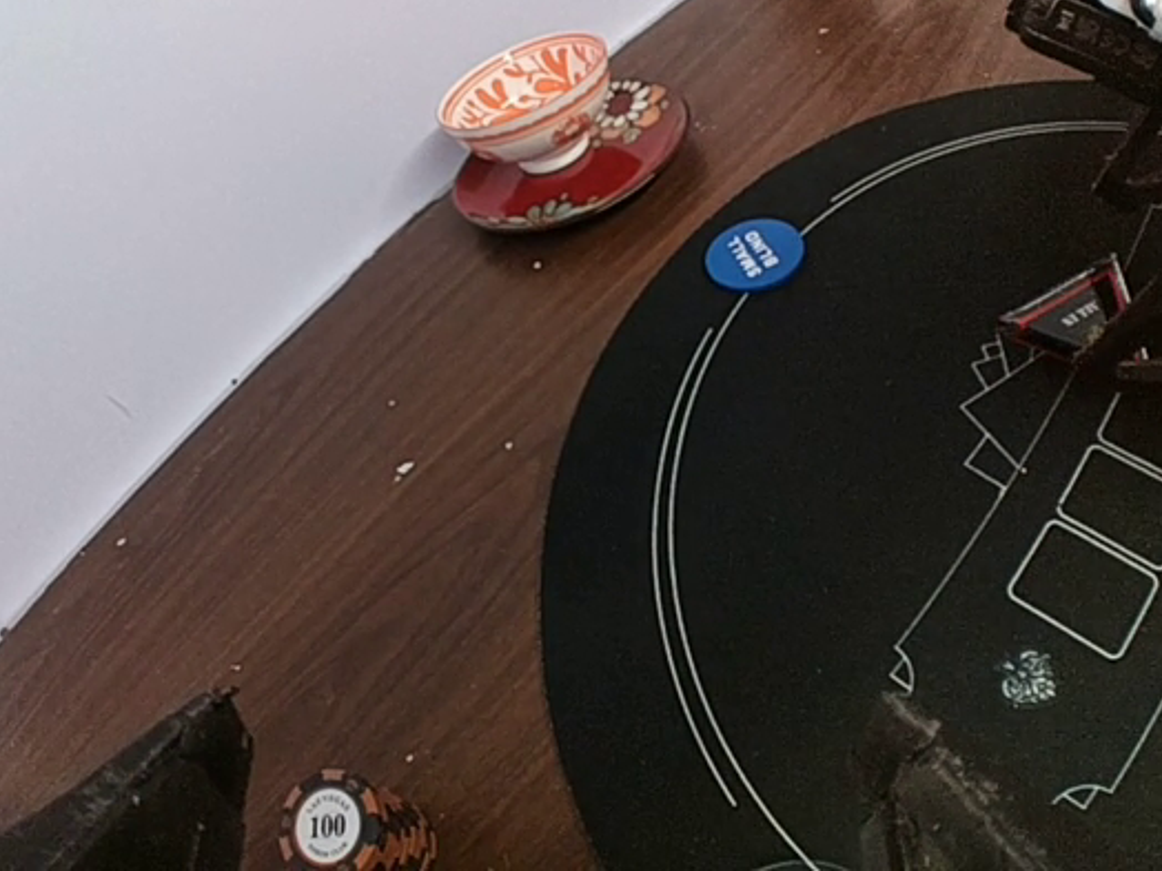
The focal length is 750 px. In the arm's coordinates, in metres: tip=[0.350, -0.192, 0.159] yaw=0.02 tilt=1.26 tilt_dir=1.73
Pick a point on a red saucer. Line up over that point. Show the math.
Red saucer: pixel (639, 134)
Where the gripper would land: (738, 859)
Offset right in the picture ≈ 0.009 m (as if seen from straight overhead; perspective puts the point's pixel left of the landing spot)
Offset up in the picture ≈ 0.398 m
Picture right, in the arm's axes = (cos(yaw), sin(yaw)) = (cos(0.02), sin(0.02)) = (1.000, 0.020)
Picture up, in the arm's axes = (-sin(yaw), cos(yaw)) = (-0.020, 1.000)
Move = offset right × picture right + offset up × picture up = 0.009 × (1.000, 0.020) + 0.398 × (-0.020, 1.000) = (0.001, 0.398) m
New position = tip + move = (0.350, -0.192) + (0.001, 0.398) = (0.351, 0.206) m
Length of the move = √(0.001² + 0.398²) = 0.398 m
Lined up before the move (within 0.02 m)? 0.398 ≥ 0.02, so no
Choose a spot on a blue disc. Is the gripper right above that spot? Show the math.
Blue disc: pixel (752, 255)
Where the gripper would land: (738, 859)
Offset right in the picture ≈ 0.049 m
Offset up in the picture ≈ 0.255 m
Picture right, in the arm's axes = (cos(yaw), sin(yaw)) = (cos(0.02), sin(0.02)) = (1.000, 0.020)
Picture up, in the arm's axes = (-sin(yaw), cos(yaw)) = (-0.020, 1.000)
Move = offset right × picture right + offset up × picture up = 0.049 × (1.000, 0.020) + 0.255 × (-0.020, 1.000) = (0.044, 0.256) m
New position = tip + move = (0.350, -0.192) + (0.044, 0.256) = (0.394, 0.064) m
Length of the move = √(0.044² + 0.256²) = 0.260 m
Lined up (within 0.02 m)? 0.260 ≥ 0.02, so no
